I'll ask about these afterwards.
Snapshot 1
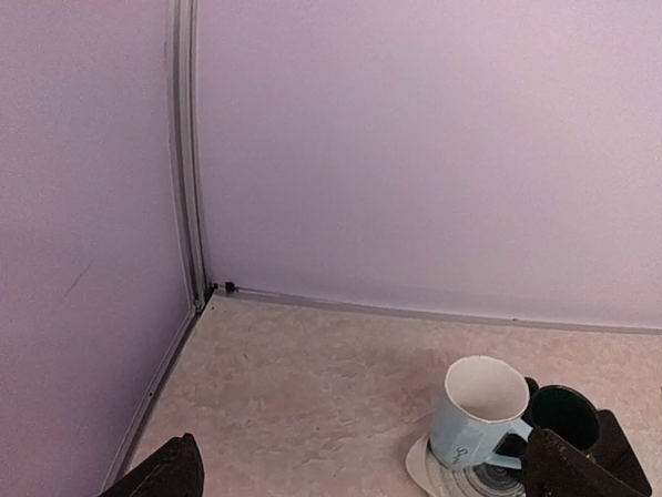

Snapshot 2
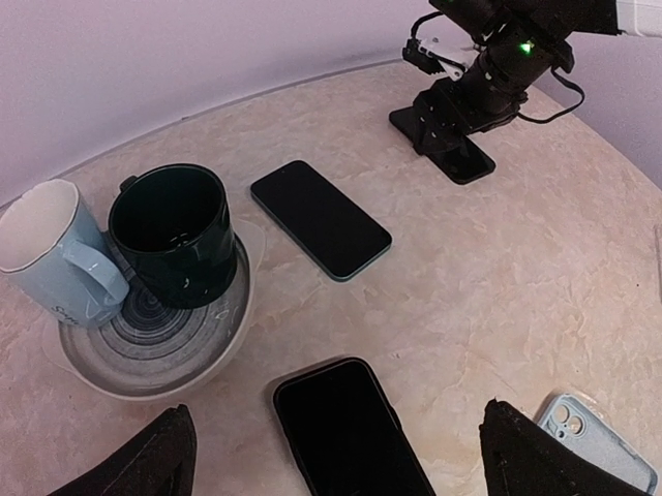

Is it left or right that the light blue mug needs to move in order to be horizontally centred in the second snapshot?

Right

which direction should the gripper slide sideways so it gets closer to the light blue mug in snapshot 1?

Right

